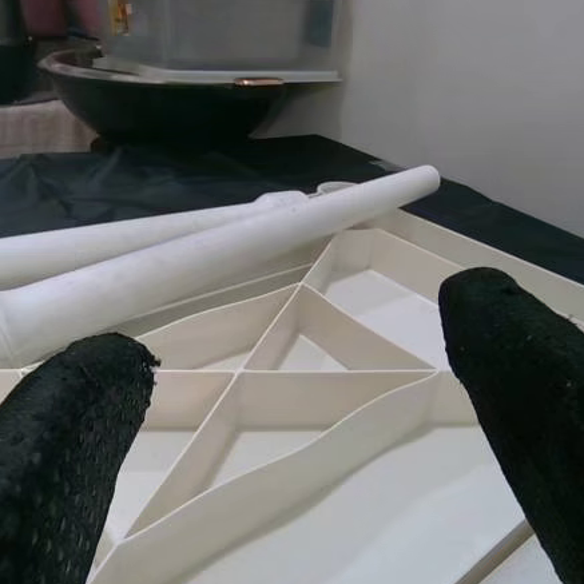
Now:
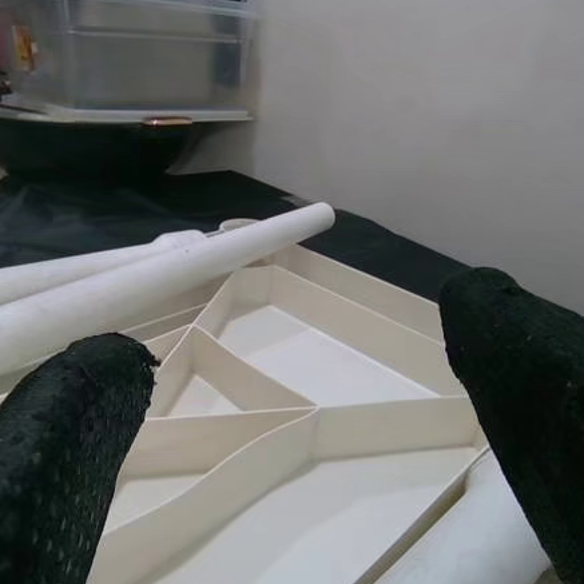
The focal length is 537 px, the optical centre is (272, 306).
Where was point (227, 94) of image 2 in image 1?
[317, 54]
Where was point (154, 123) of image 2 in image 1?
[245, 84]
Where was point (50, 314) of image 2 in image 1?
[164, 266]
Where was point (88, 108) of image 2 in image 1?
[181, 69]
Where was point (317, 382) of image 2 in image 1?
[426, 347]
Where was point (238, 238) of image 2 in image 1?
[342, 199]
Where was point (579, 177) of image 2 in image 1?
out of view
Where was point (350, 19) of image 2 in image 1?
out of view
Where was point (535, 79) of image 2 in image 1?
out of view
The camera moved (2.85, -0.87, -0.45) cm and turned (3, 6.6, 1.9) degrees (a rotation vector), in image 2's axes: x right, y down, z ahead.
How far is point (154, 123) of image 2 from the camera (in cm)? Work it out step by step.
Match in image 1: (245, 84)
Lens distortion: small
Without the rotation = (245, 84) rotated by (-3, -6.6, -1.9) degrees = (177, 116)
Parallax in x = 177 - 154 = 23 px
Pixels from centre = 177 - 272 = -95 px
Depth = (focal length * move right - pixels from centre * move ahead) / parallax = (537 * 2.85 - (-95) * (-0.45)) / 23 = (1530.45 - 42.75) / 23 = 1487.7 / 23 = 64.7 cm
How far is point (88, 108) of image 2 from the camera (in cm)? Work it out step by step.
Match in image 1: (181, 69)
Lens distortion: small
Without the rotation = (181, 69) rotated by (-3, -6.6, -1.9) degrees = (111, 100)
Parallax in x = 111 - 88 = 23 px
Pixels from centre = 111 - 272 = -161 px
Depth = (focal length * move right - pixels from centre * move ahead) / parallax = (537 * 2.85 - (-161) * (-0.45)) / 23 = (1530.45 - 72.45) / 23 = 1458 / 23 = 63.4 cm
